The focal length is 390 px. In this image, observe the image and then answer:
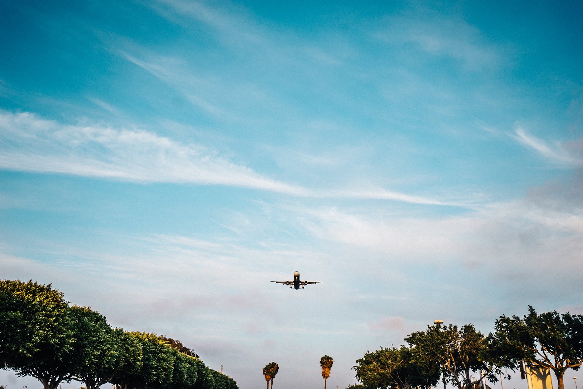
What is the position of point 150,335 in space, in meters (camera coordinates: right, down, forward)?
(-22.78, 22.74, 63.12)

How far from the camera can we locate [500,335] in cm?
4728

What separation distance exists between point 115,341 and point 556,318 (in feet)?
172

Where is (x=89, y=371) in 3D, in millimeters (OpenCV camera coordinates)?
(-23371, 20390, 45125)

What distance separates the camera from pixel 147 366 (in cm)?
5794

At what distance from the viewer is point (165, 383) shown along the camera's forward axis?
64.8 metres

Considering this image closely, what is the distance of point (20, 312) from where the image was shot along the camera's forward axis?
34.4 metres

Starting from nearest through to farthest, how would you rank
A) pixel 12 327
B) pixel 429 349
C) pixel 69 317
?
1. pixel 12 327
2. pixel 69 317
3. pixel 429 349

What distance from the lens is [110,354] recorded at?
45938 mm

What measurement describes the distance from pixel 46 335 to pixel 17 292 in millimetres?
4887

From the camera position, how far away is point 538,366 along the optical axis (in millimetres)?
47438

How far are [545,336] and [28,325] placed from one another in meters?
51.1

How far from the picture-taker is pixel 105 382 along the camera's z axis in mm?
52469

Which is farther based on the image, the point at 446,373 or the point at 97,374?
the point at 446,373

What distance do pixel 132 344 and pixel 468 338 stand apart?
49.0 metres

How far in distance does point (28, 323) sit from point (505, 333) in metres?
50.9

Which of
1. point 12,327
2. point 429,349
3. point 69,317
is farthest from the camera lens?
point 429,349

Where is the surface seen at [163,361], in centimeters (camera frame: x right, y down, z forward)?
(-2021, 2640, 6172)

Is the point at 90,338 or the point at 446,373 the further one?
the point at 446,373

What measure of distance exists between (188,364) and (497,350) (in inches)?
2149

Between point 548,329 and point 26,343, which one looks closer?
point 26,343

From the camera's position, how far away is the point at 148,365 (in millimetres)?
57969

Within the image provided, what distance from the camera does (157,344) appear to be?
62.9 meters
